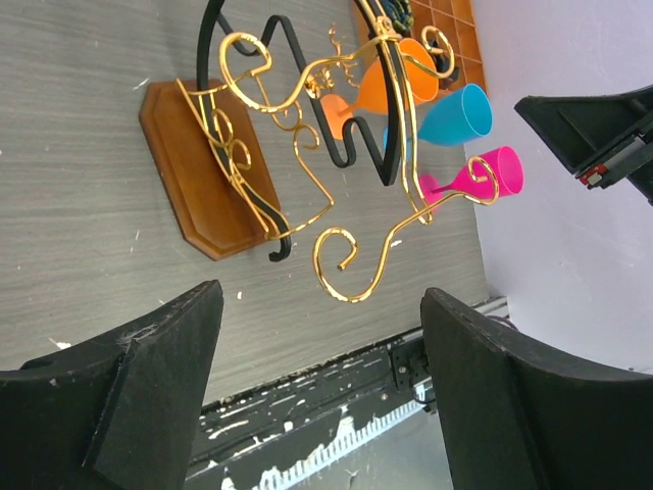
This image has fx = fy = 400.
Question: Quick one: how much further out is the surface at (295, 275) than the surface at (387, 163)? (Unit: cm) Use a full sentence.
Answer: The depth offset of the surface at (295, 275) relative to the surface at (387, 163) is 24.4 centimeters.

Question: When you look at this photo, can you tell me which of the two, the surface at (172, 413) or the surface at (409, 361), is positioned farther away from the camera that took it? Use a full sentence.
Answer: In this photo, of the surface at (172, 413) and the surface at (409, 361), the more distant one is the surface at (409, 361).

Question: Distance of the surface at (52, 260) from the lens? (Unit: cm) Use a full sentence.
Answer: Looking through the camera, the surface at (52, 260) is about 37.7 centimeters away.

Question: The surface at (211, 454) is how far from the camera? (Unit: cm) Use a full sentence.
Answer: The z-distance from the camera to the surface at (211, 454) is 44.8 centimeters.

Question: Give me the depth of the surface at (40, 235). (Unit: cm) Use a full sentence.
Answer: From the lens, the surface at (40, 235) is about 37.3 centimeters away.

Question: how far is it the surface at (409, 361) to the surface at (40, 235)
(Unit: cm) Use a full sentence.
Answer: The surface at (409, 361) and the surface at (40, 235) are 54.3 centimeters apart.

